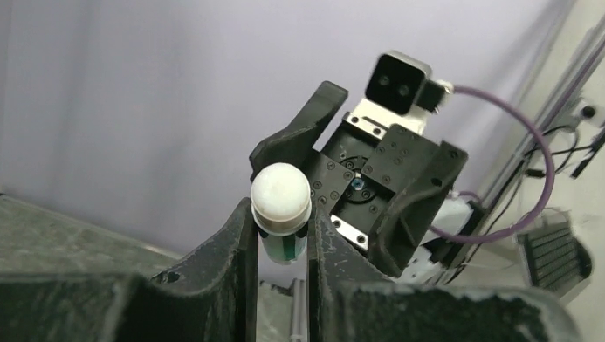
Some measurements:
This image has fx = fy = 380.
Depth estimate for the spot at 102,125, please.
784 millimetres
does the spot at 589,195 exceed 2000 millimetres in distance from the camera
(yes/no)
no
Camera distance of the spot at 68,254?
737 millimetres
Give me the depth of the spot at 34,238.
735 millimetres
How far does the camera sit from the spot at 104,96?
759 millimetres
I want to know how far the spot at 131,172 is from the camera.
826 millimetres
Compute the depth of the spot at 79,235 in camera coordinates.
785 millimetres
